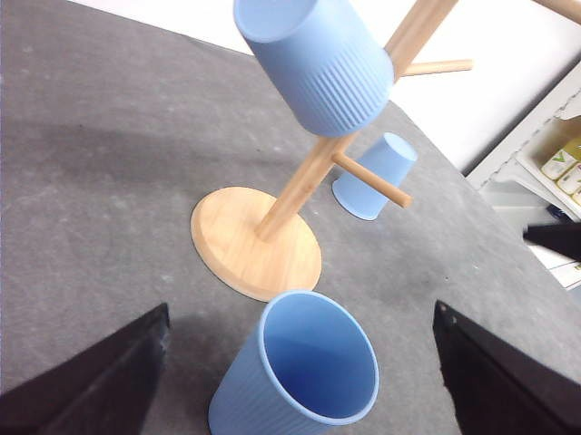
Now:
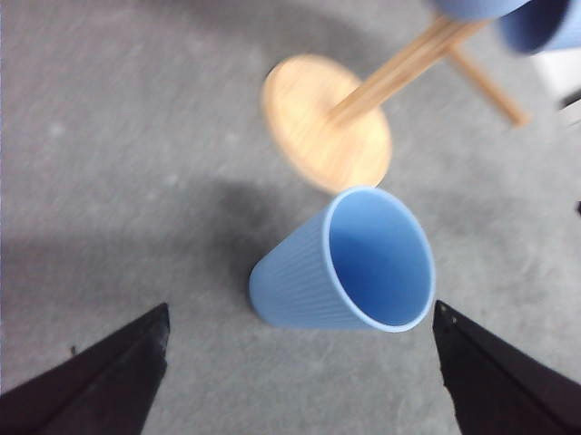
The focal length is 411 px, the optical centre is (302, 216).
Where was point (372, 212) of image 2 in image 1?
[306, 314]
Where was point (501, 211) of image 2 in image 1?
[437, 279]
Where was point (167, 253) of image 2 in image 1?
hidden
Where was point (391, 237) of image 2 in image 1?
[330, 333]
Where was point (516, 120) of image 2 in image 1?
[401, 203]
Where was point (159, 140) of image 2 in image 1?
[95, 298]
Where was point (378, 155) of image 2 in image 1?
[309, 258]
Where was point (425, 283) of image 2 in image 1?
[370, 368]
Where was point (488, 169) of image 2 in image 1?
[414, 244]
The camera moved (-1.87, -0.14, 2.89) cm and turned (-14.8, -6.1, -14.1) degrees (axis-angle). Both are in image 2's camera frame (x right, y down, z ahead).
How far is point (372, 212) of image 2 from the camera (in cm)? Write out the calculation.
In image 1: (306, 314)
Lens distortion: small
With the camera's turn undone = (306, 314) rotated by (14.8, 6.1, 14.1) degrees = (338, 211)
Parallax in x = 338 - 372 = -34 px
Pixels from centre = 338 - 302 = 36 px
Depth = (focal length · move right - pixels from centre · move ahead) / parallax = (411 · (-1.87) - 36 · 2.89) / (-34) = (-768.57 - 104.04) / (-34) = -872.61 / (-34) = 25.7 cm
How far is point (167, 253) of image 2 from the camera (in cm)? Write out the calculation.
In image 1: hidden, so can't triangulate
Estimated depth ≈ 27.4 cm
